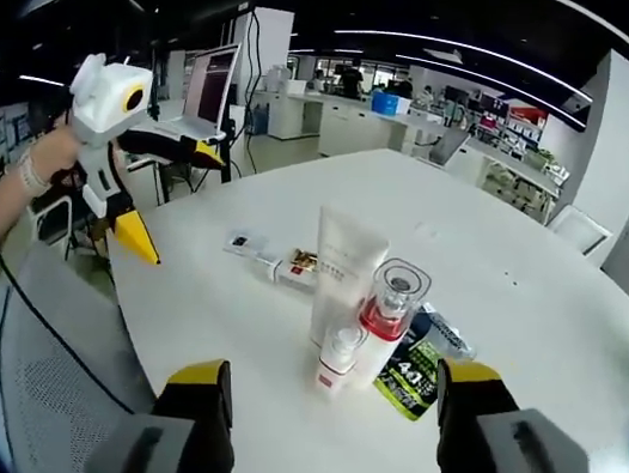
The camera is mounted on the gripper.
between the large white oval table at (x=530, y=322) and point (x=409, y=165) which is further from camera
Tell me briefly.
Point (x=409, y=165), by depth.
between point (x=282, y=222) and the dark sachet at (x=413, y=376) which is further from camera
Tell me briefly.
Point (x=282, y=222), by depth.
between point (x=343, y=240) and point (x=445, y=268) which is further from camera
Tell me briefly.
Point (x=445, y=268), by depth.
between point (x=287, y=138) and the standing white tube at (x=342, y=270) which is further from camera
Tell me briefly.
Point (x=287, y=138), by depth.
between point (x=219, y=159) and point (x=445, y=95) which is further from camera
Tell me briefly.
Point (x=445, y=95), by depth.
